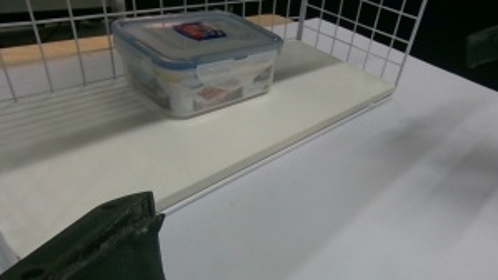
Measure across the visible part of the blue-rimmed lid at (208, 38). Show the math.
Real size ≈ 12.2 cm
Opposite edges: (133, 46), (271, 33)
Apparent size = √((271 − 133)² + (46 − 33)²) = 139 px
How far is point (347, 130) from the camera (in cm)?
35.4
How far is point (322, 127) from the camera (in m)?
0.342
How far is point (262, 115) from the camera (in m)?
0.323
